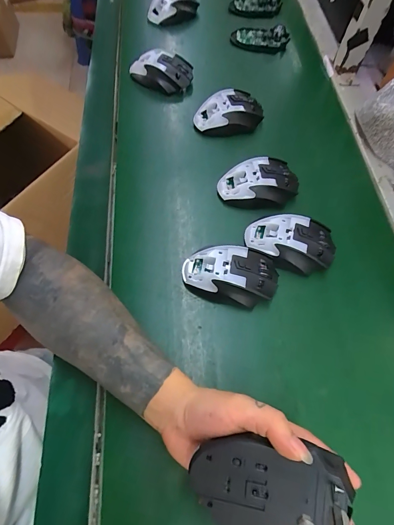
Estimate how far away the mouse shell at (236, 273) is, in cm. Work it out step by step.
Edges: (186, 259), (275, 293)
True size ≈ 11.8 cm
Apparent size = √((275 - 186)² + (293 - 259)²) = 95 px
Focal length ≈ 310 px
Distance = focal length · true size / apparent size = 310 · 11.8 / 95 = 38.5 cm
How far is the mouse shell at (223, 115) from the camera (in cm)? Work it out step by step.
Edges: (193, 116), (263, 116)
True size ≈ 11.6 cm
Apparent size = 263 - 193 = 70 px
Distance = focal length · true size / apparent size = 310 · 11.6 / 70 = 51.4 cm
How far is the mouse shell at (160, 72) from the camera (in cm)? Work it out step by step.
Edges: (132, 63), (190, 85)
True size ≈ 11.3 cm
Apparent size = √((190 - 132)² + (85 - 63)²) = 62 px
Distance = focal length · true size / apparent size = 310 · 11.3 / 62 = 56.5 cm
